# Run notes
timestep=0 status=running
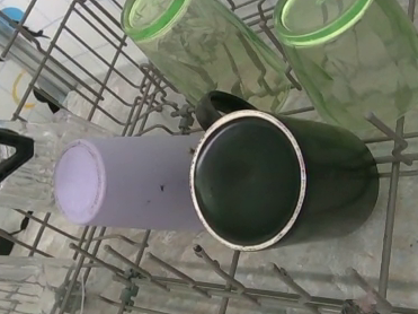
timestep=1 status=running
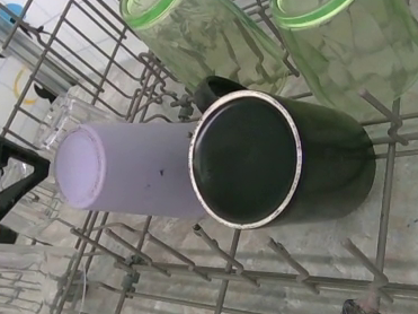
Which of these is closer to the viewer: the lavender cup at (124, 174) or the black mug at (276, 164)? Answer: the black mug
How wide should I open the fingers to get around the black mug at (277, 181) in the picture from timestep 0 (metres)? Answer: 0.075 m
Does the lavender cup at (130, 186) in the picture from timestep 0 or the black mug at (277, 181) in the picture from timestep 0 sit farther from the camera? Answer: the lavender cup
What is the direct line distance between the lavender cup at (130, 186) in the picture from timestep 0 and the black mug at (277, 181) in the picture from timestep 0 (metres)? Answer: 0.109 m
